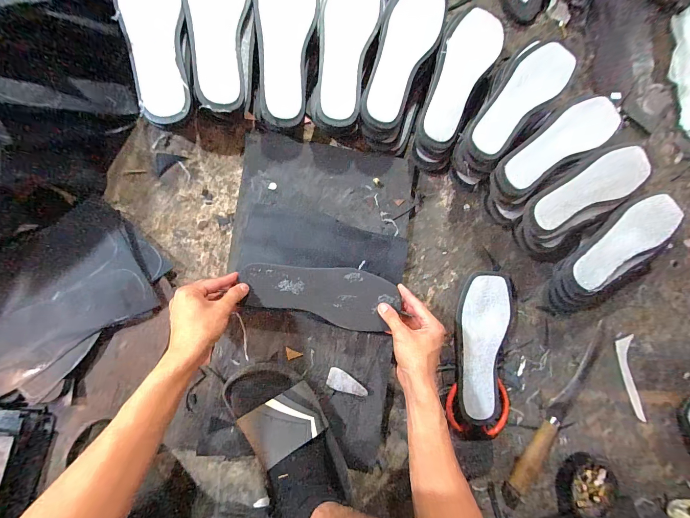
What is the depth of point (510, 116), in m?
0.478
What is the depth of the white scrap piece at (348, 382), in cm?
48.6
